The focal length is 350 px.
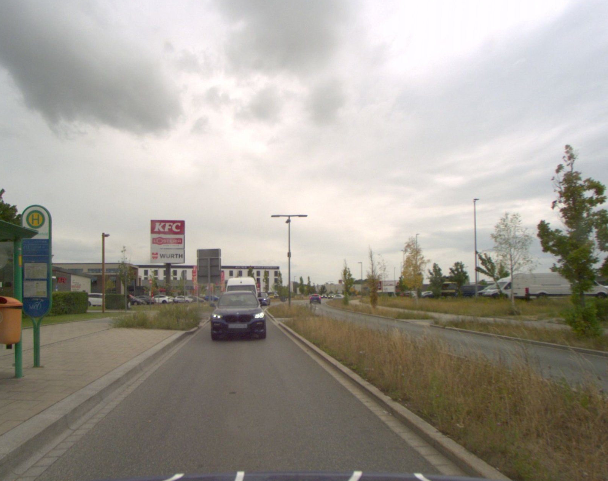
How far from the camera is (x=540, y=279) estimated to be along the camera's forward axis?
109ft

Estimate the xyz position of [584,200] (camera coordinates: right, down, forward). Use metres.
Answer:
(8.31, -1.01, 12.72)

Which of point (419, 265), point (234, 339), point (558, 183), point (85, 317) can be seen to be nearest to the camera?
point (234, 339)

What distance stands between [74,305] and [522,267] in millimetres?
29215

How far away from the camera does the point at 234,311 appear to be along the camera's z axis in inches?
441

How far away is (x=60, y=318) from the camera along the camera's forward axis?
54.3ft

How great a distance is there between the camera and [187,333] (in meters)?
12.8

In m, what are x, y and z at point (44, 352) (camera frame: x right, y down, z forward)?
(-6.41, 2.67, 7.24)

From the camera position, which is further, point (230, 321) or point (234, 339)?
point (234, 339)

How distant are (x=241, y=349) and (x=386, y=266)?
1723 inches

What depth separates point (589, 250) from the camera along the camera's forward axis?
12.3 meters

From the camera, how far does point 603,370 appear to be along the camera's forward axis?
865cm

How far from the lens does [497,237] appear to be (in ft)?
84.5

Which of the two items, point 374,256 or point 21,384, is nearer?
point 21,384

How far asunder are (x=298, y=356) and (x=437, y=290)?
144ft

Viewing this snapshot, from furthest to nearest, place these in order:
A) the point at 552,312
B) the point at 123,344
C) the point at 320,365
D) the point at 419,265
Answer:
1. the point at 419,265
2. the point at 552,312
3. the point at 123,344
4. the point at 320,365

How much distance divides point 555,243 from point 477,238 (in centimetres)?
2873

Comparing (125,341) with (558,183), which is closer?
(125,341)

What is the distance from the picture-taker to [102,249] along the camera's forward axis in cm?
2316

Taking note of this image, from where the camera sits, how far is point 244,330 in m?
10.6

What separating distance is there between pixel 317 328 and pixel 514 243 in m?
19.1

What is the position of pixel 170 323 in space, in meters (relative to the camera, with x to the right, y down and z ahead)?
(-5.39, 3.24, 12.79)

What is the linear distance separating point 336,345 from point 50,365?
20.9ft
